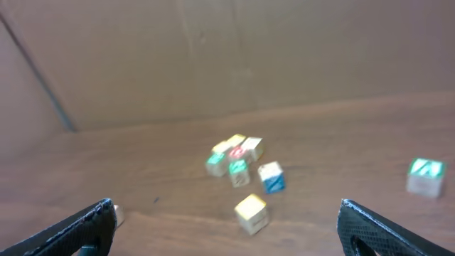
Query: What's the approach distance from the fingertips to the yellow block near (250, 206)? In cm, please. Answer in JSON.
Result: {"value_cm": 15.5}
Query: can u tell if the yellow block near (250, 206) is left or right of gripper
Answer in JSON.
Result: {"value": "right"}
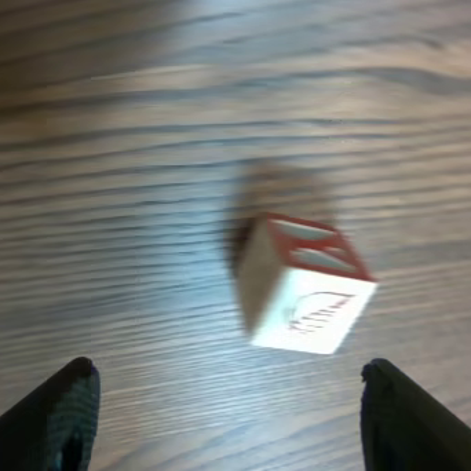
Query: What's the approach distance from the fingertips to the white block near (307, 284)? In cm, please. Answer in JSON.
Result: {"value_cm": 3.5}
Query: can u tell if the white block near (307, 284) is left or right of gripper
Answer in JSON.
Result: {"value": "right"}
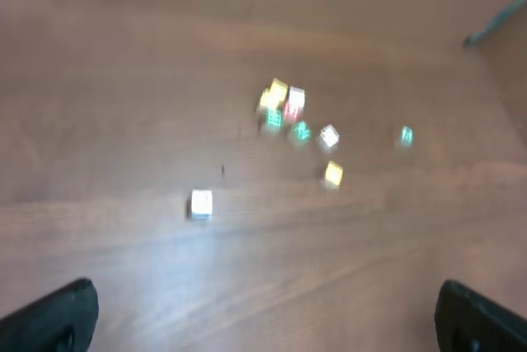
Query: What's the approach distance from the fingertips to the white block near (201, 195)? In cm, please. Answer in JSON.
Result: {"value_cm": 35.7}
Query: can u tell if the white block near (201, 195) is left or right of gripper
Answer in JSON.
Result: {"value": "left"}
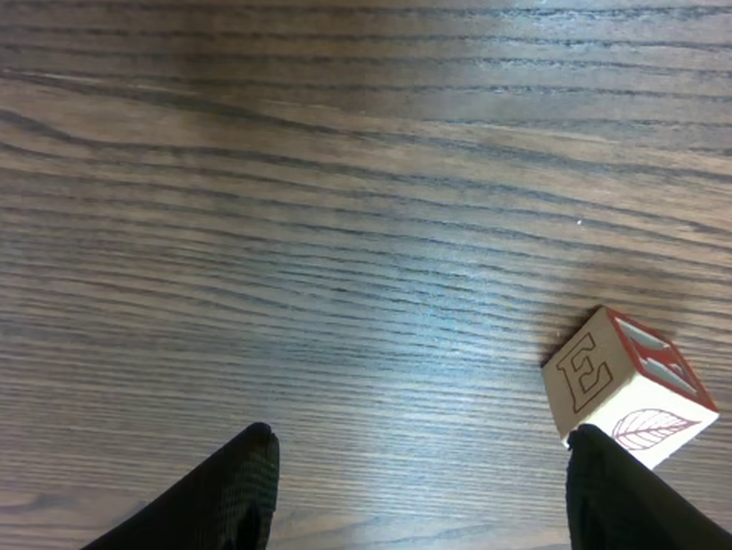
Query: What's the approach distance from the fingertips to the pale block near (623, 386)? In cm, please. Answer in JSON.
Result: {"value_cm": 3.0}
Query: can u tell if the pale block near (623, 386) is left or right of gripper
Answer in JSON.
Result: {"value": "right"}
